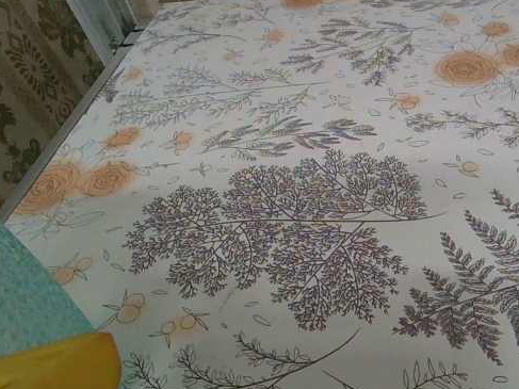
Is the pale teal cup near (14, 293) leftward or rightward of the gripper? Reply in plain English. I'm going with left.
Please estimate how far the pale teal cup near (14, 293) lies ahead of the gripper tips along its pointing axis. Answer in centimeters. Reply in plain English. Estimated 2.0 centimeters.
